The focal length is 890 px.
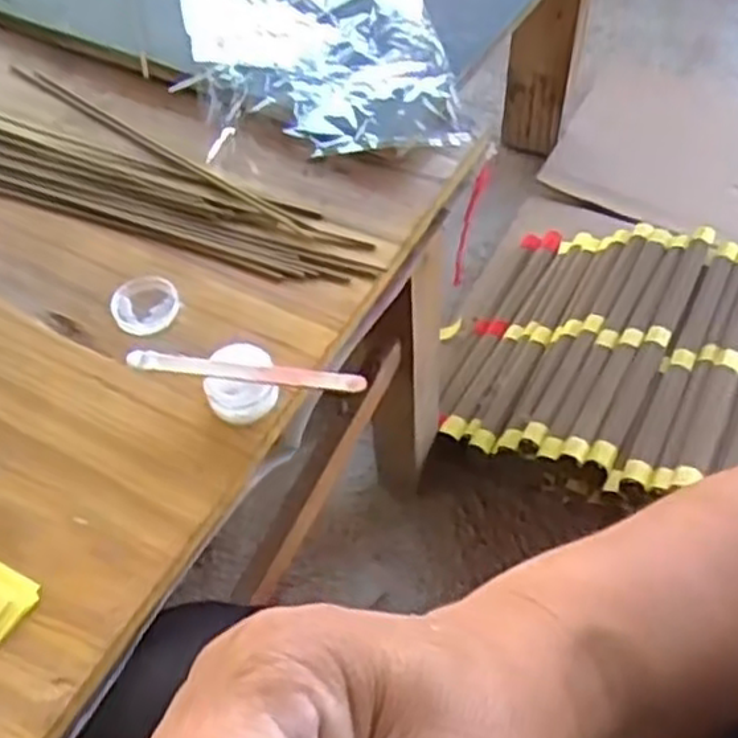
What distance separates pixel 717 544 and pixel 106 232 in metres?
0.419

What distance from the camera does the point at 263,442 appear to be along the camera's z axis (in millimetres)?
457

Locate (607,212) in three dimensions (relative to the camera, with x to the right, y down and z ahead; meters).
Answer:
(0.298, -0.197, 1.114)

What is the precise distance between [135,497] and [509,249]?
73.7 centimetres

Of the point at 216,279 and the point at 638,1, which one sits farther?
the point at 638,1

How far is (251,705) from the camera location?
0.492 ft

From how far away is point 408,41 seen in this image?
0.612 meters

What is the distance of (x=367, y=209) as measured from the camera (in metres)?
0.553

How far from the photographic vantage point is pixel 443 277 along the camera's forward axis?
1033 mm

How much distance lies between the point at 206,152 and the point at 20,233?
130mm

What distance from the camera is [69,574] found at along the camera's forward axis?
0.417 m

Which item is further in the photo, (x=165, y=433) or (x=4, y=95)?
(x=4, y=95)

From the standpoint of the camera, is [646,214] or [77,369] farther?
[646,214]

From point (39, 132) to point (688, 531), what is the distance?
52.5cm

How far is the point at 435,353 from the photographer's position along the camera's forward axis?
0.971 metres

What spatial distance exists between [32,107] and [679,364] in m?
0.593

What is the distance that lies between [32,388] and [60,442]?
4.2 centimetres

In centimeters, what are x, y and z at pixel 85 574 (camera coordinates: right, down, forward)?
(-13.2, 9.5, 41.7)

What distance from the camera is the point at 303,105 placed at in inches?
22.85

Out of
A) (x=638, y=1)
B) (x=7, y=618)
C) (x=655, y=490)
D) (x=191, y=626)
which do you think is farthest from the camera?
(x=638, y=1)

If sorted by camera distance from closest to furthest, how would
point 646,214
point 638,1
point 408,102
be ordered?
point 408,102, point 646,214, point 638,1

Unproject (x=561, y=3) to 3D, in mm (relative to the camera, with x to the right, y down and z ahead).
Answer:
(227, -431, 1035)

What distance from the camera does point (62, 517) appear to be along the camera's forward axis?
43.5 cm
